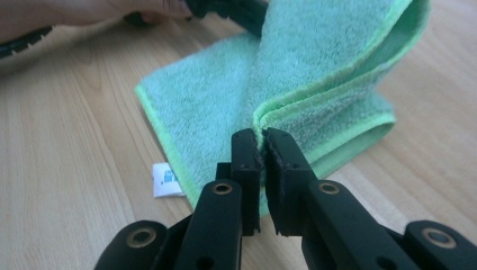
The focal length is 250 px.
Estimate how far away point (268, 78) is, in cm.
11.6
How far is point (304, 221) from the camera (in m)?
0.074
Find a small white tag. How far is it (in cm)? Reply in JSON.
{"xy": [165, 183], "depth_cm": 15.0}
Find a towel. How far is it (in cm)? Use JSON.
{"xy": [290, 81], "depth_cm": 11.0}
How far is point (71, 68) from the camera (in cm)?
22.4
